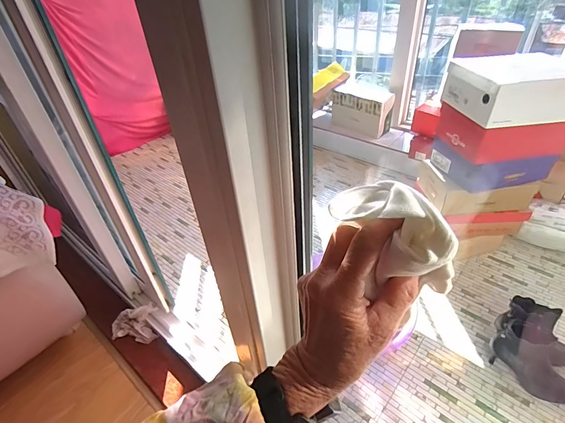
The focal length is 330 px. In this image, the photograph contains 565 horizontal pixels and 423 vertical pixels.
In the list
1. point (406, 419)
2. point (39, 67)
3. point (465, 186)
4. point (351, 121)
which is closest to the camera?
point (39, 67)

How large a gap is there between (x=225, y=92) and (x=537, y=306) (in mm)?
1072

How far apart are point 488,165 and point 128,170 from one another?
1.885 metres

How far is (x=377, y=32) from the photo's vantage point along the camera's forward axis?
1.940 m

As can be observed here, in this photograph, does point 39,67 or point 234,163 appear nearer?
point 234,163

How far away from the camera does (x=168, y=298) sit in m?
1.117

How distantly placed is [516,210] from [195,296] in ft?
3.923

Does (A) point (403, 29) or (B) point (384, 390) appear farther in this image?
(A) point (403, 29)

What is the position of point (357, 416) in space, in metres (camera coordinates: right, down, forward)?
(0.203, 0.560, 0.914)

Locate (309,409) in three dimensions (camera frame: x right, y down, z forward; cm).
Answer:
(1.9, 14.1, 23.8)

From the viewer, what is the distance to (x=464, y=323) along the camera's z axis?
1130 millimetres

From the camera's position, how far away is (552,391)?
36.74 inches

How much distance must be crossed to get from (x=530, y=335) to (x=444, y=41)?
1553mm

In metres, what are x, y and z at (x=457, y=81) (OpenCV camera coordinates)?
(0.531, -0.398, 1.034)

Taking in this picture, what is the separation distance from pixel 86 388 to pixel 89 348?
0.122m

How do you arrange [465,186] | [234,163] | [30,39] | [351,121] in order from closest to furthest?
1. [234,163]
2. [30,39]
3. [465,186]
4. [351,121]

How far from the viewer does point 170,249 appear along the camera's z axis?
148.3 centimetres

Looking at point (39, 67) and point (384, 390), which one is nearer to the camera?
point (39, 67)

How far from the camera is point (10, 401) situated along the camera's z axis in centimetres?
102.1

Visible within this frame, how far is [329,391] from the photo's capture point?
240mm

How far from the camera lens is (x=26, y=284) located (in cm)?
84.5

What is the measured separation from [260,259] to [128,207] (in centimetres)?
68.0

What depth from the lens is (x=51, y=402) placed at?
1.040m
